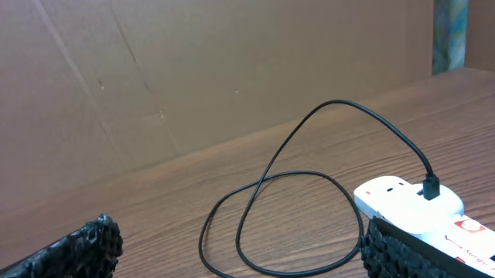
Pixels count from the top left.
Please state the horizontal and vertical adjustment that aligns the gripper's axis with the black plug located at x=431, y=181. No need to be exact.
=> right 18 centimetres / down 7 centimetres
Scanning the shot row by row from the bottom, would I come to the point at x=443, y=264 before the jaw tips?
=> yes
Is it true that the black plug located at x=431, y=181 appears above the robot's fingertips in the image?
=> yes
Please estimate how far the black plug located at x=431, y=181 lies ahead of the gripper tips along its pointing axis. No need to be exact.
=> 13 centimetres
